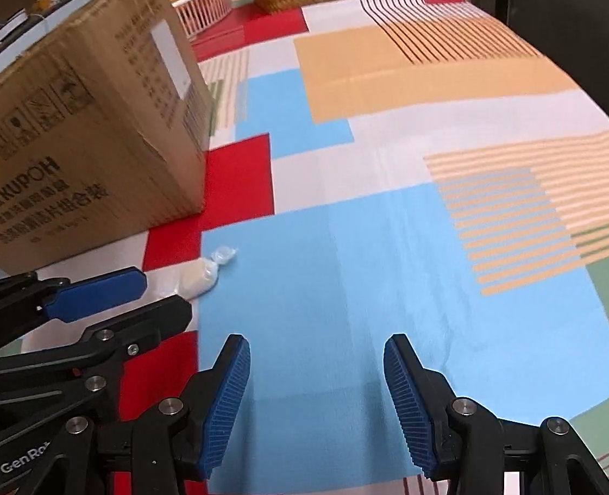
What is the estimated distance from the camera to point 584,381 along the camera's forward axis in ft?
0.368

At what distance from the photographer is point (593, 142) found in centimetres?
18.3

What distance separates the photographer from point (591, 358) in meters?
0.116

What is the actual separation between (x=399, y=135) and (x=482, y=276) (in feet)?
0.385

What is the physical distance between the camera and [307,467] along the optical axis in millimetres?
126

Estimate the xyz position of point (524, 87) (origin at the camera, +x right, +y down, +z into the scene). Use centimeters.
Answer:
(19.5, -14.5, 22.8)

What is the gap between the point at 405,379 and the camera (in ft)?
0.303

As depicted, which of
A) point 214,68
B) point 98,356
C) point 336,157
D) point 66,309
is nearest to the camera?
point 98,356

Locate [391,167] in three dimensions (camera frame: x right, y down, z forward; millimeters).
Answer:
(56, -52, 207)

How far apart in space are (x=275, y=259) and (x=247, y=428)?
0.303 feet

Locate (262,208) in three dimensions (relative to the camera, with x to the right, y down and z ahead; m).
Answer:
(-0.027, -0.025, 0.210)

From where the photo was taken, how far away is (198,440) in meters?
0.065

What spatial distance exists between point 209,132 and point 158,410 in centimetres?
24.0

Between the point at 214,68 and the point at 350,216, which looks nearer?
the point at 350,216

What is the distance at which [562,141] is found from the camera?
19.0 cm

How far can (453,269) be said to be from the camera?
16.2cm

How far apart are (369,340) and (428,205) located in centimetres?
8.7

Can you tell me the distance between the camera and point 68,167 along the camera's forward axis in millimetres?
156

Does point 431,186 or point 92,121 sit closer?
point 92,121

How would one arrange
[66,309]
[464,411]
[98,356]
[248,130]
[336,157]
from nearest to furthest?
[464,411], [98,356], [66,309], [336,157], [248,130]

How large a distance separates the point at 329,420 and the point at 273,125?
0.216 metres

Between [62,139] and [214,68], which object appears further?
[214,68]

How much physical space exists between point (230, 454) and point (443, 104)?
27.4 centimetres
